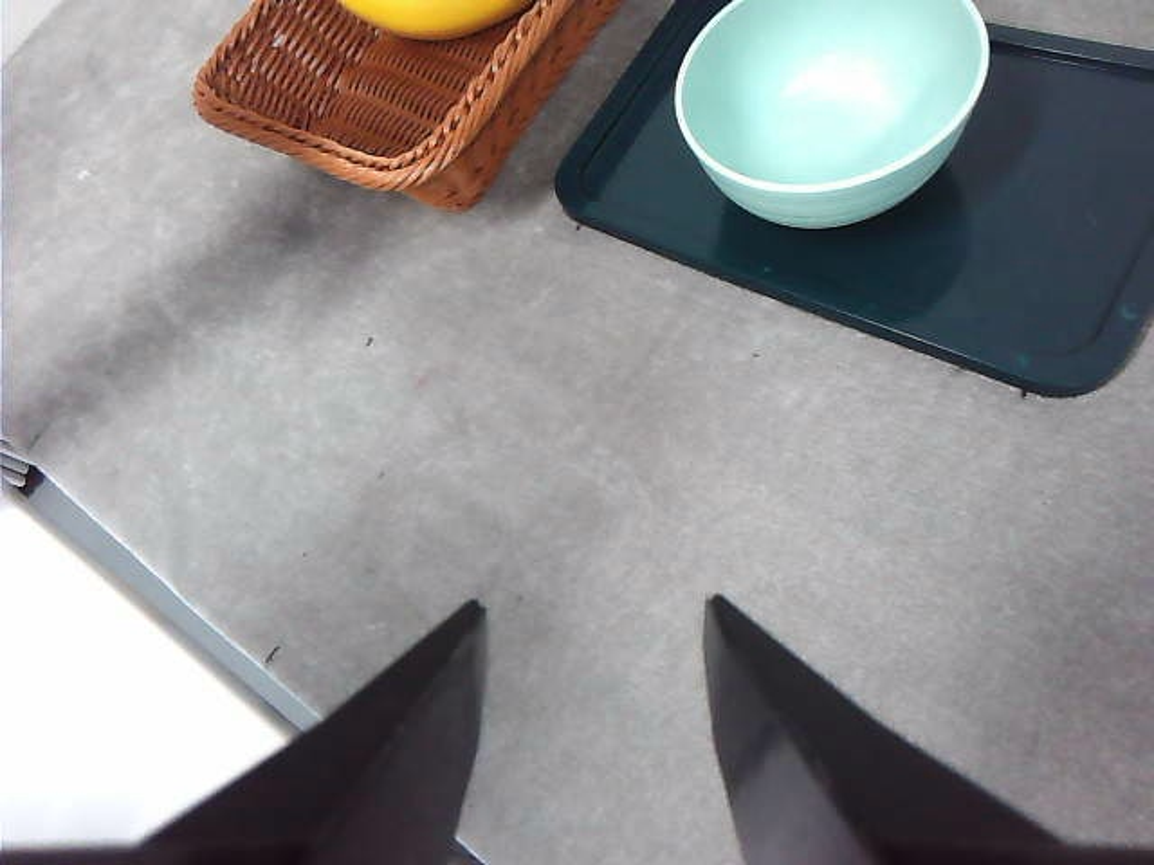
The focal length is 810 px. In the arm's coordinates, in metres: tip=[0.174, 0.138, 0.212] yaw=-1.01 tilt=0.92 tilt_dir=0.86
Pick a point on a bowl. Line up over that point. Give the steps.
Bowl: at (823, 109)
Where the gripper would land: (781, 764)
Offset right in the image ≈ 0.050 m
Offset up in the image ≈ 0.278 m
Image right, in the arm's axes = (cos(yaw), sin(yaw)) = (cos(-1.01), sin(-1.01)) = (0.532, -0.847)
Image up, in the arm's axes = (-sin(yaw), cos(yaw)) = (0.847, 0.532)
Move = offset right × image right + offset up × image up = 0.050 × (0.532, -0.847) + 0.278 × (0.847, 0.532) = (0.262, 0.106) m
Target = tip + move = (0.174, 0.138) + (0.262, 0.106) = (0.436, 0.244) m
Length of the move = √(0.262² + 0.106²) = 0.283 m
Lined up to begin with (within 0.02 m)? 0.283 ≥ 0.02, so no
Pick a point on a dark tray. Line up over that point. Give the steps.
Dark tray: at (1012, 271)
Where the gripper would land: (781, 764)
Offset right in the image ≈ 0.111 m
Offset up in the image ≈ 0.180 m
Image right, in the arm's axes = (cos(yaw), sin(yaw)) = (cos(-1.01), sin(-1.01)) = (0.532, -0.847)
Image up, in the arm's axes = (-sin(yaw), cos(yaw)) = (0.847, 0.532)
Move = offset right × image right + offset up × image up = 0.111 × (0.532, -0.847) + 0.180 × (0.847, 0.532) = (0.212, 0.002) m
Target = tip + move = (0.174, 0.138) + (0.212, 0.002) = (0.386, 0.140) m
Length of the move = √(0.212² + 0.002²) = 0.212 m
Lined up to begin with (within 0.02 m)? 0.212 ≥ 0.02, so no
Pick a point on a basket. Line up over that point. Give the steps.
Basket: at (390, 112)
Where the gripper would land: (781, 764)
Offset right in the image ≈ -0.184 m
Offset up in the image ≈ 0.350 m
Image right, in the arm's axes = (cos(yaw), sin(yaw)) = (cos(-1.01), sin(-1.01)) = (0.532, -0.847)
Image up, in the arm's axes = (-sin(yaw), cos(yaw)) = (0.847, 0.532)
Move = offset right × image right + offset up × image up = -0.184 × (0.532, -0.847) + 0.350 × (0.847, 0.532) = (0.199, 0.342) m
Target = tip + move = (0.174, 0.138) + (0.199, 0.342) = (0.373, 0.480) m
Length of the move = √(0.199² + 0.342²) = 0.396 m
Lined up to begin with (within 0.02 m)? 0.396 ≥ 0.02, so no
